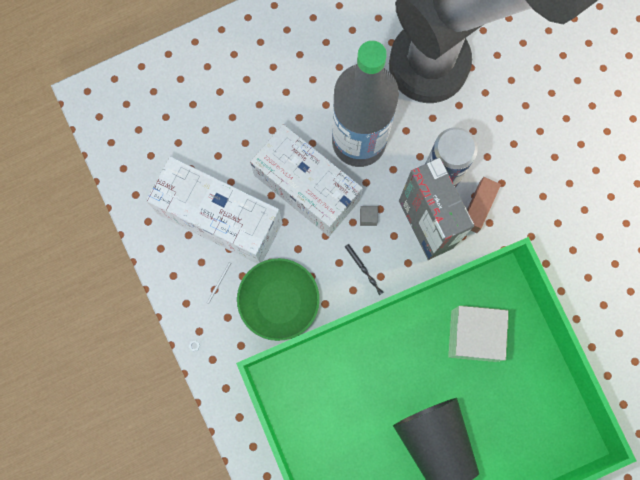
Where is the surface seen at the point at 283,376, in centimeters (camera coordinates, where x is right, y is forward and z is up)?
(-4.8, 109.3, -17.9)

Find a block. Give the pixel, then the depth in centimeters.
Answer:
(482, 202), 110.6 centimeters

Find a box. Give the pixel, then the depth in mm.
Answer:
(306, 180), 1069 mm

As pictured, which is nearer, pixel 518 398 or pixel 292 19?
pixel 518 398

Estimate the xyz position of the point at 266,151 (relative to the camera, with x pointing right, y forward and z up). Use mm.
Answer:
(-69, 1076, 114)

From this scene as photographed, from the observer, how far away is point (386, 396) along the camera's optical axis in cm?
108.8

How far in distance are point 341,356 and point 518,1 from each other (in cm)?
51.9

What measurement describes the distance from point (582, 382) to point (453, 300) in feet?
0.632

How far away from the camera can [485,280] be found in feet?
3.660

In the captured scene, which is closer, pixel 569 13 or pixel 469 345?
pixel 569 13

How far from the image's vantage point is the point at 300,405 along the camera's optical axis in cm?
108.6

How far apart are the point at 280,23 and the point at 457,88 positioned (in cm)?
26.9

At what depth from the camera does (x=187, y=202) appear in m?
1.045

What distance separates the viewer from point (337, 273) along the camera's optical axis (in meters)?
1.121

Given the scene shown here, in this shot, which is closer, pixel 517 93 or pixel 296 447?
pixel 296 447

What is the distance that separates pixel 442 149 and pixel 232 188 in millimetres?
266

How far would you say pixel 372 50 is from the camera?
0.858m

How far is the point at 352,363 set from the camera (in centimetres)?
109.6

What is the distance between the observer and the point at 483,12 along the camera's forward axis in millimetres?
852
